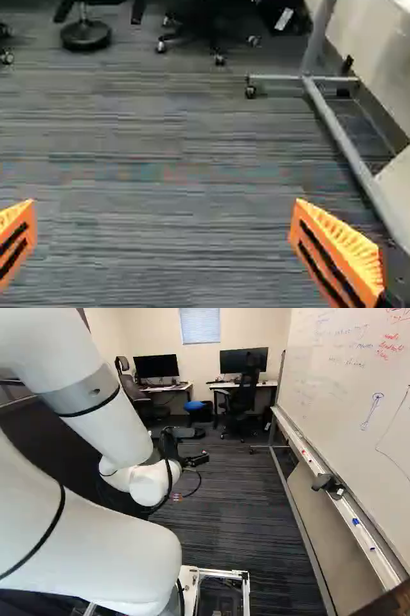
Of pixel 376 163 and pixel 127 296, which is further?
pixel 376 163

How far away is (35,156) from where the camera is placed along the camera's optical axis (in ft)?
4.299

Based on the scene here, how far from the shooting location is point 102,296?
97.5 centimetres

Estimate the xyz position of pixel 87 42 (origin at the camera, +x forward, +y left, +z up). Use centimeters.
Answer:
(188.0, 68.4, 65.0)

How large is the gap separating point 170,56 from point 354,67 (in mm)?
979

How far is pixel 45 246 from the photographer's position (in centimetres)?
104.8

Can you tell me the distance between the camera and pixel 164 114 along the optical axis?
1.595 m

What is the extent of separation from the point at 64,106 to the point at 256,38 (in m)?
1.270

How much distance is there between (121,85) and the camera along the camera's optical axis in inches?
68.09

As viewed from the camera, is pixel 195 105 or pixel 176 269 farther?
pixel 195 105

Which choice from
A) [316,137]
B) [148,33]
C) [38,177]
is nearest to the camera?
[38,177]

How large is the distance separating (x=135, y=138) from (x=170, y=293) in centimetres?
66.7

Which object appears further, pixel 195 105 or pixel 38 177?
pixel 195 105

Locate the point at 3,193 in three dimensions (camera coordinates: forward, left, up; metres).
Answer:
(1.161, 0.729, -0.144)

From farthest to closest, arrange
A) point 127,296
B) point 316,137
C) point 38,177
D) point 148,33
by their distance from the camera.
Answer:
point 148,33 > point 316,137 > point 38,177 > point 127,296

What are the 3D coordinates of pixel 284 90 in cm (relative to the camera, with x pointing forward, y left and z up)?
(184.3, -40.0, 33.8)

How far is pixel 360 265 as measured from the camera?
0.140 meters

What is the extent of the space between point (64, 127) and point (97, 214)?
50.7cm

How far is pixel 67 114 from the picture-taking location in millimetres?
1513

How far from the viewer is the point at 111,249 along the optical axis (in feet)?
3.538

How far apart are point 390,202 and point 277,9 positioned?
154.4 centimetres

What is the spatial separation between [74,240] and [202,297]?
0.432 meters

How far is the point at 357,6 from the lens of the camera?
6.002 ft
